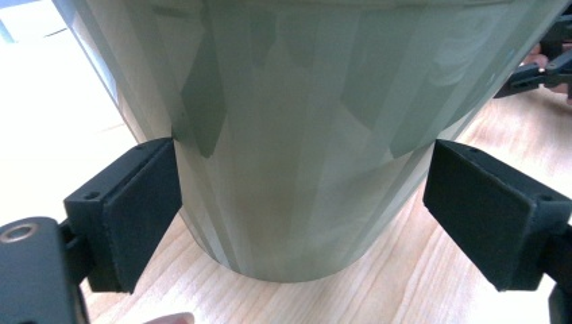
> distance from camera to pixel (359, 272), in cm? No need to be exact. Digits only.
19
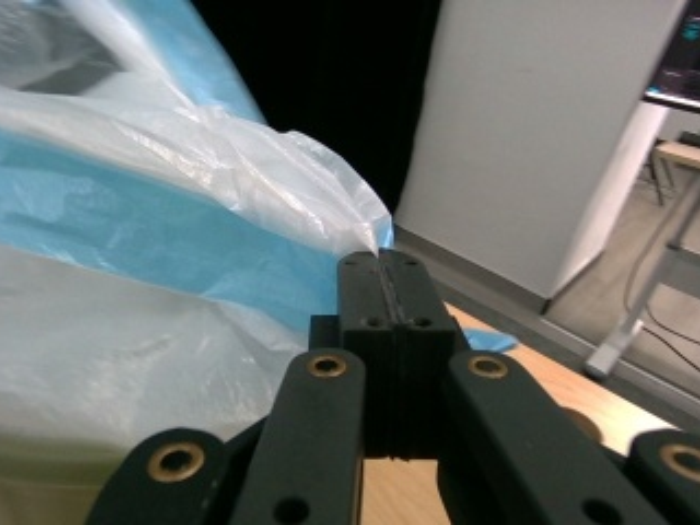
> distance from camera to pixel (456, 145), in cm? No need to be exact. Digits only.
188
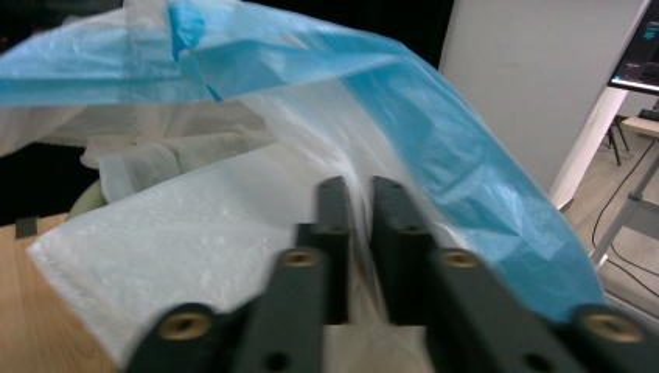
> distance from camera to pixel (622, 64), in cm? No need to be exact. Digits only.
135
